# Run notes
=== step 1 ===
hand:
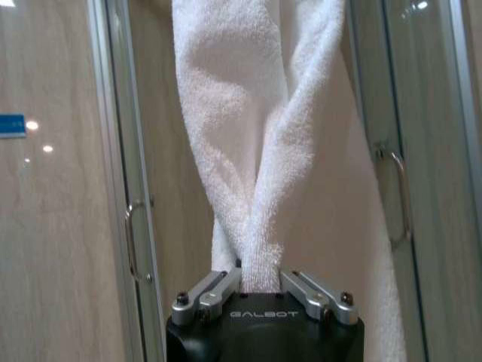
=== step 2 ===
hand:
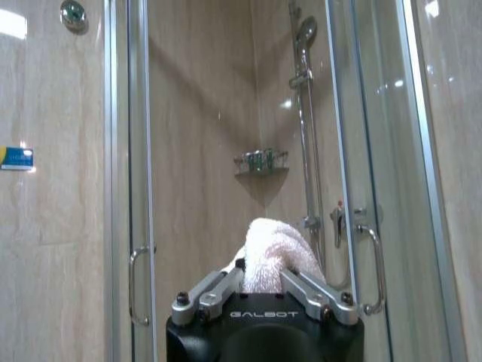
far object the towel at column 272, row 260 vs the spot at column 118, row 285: the spot at column 118, row 285
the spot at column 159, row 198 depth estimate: 115.3 cm
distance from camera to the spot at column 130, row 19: 76.7 cm
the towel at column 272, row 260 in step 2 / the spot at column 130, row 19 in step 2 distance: 82.2 cm
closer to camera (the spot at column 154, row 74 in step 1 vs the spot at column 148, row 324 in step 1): the spot at column 148, row 324 in step 1
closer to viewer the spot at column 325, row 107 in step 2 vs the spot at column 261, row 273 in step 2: the spot at column 261, row 273 in step 2
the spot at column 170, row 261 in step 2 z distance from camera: 115.3 cm
